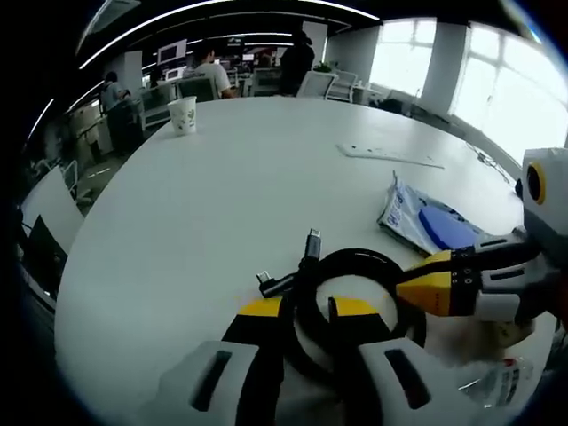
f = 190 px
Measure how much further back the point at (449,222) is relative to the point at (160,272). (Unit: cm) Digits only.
7
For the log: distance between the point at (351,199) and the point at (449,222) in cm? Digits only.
14
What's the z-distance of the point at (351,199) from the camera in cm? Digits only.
22
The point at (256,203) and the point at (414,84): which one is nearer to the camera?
point at (256,203)
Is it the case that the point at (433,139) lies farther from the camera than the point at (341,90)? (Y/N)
N.
